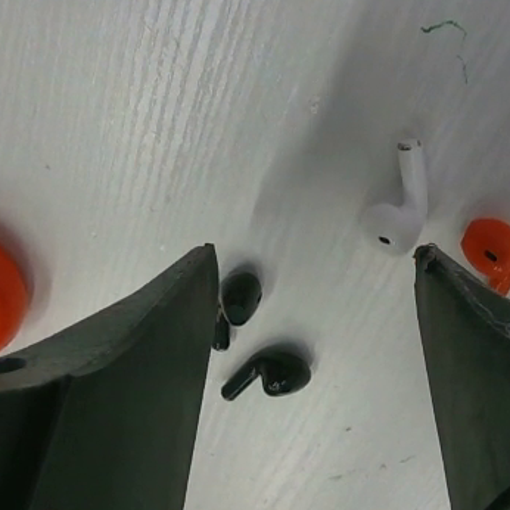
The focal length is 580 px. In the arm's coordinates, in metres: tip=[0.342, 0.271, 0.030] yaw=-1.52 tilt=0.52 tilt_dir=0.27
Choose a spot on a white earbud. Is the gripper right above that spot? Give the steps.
White earbud: at (392, 226)
Spot straight below the gripper: (324, 224)
Offset right in the image: about 0.019 m
Offset up in the image: about 0.001 m
Image right, in the arm's axes = (cos(yaw), sin(yaw)) = (cos(-1.52), sin(-1.52)) = (0.051, -0.999)
Image up, in the arm's axes = (-sin(yaw), cos(yaw)) = (0.999, 0.051)
Move = offset right * image right + offset up * image up = 0.019 * (0.051, -0.999) + 0.001 * (0.999, 0.051) = (0.002, -0.019) m
Goal = tip + move = (0.342, 0.271) + (0.002, -0.019) = (0.344, 0.252) m
Length of the move = sqrt(0.002^2 + (-0.019)^2) = 0.019 m
Lined up (within 0.02 m)? 0.019 < 0.02, so yes
